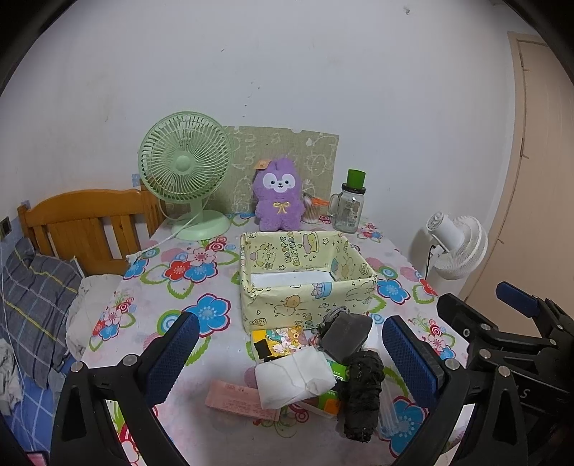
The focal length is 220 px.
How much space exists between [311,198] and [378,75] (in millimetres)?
504

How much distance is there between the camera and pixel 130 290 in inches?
14.04

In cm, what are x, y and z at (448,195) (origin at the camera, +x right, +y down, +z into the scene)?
(73.1, -25.5, 79.7)

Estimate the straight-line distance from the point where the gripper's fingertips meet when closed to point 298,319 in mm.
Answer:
192

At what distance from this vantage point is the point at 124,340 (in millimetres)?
260

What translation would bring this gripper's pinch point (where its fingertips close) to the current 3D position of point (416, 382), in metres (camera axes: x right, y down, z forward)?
(0.052, 0.019, -0.064)

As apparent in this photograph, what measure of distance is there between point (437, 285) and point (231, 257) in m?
1.217

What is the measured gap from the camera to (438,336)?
32.3 cm

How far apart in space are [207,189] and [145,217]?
0.328 metres

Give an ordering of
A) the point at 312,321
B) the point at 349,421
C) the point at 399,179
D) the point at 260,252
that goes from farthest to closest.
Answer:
the point at 399,179, the point at 260,252, the point at 312,321, the point at 349,421

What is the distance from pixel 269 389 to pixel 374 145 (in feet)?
2.478

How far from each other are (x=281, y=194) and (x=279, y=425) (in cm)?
53.3

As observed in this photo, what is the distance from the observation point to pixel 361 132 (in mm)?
629

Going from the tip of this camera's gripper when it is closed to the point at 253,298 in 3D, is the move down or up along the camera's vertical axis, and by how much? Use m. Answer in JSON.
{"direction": "down", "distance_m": 0.023}

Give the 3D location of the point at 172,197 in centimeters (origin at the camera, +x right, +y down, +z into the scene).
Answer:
(-27.2, -12.3, 45.0)

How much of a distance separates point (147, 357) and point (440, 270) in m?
0.942

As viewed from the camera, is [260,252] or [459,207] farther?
[459,207]

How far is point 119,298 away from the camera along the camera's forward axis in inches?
13.09

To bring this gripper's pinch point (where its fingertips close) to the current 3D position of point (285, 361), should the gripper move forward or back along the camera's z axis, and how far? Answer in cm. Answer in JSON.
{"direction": "forward", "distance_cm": 11.4}

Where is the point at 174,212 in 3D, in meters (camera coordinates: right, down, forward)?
(-0.393, -0.131, 0.675)

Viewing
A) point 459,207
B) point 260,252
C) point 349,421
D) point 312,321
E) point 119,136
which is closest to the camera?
point 349,421

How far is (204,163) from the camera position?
1.379ft

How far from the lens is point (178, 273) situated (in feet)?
1.394

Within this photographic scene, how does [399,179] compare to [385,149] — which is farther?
[399,179]

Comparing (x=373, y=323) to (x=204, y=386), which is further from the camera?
(x=373, y=323)

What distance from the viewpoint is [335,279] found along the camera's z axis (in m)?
0.432

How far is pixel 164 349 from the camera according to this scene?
0.073 m
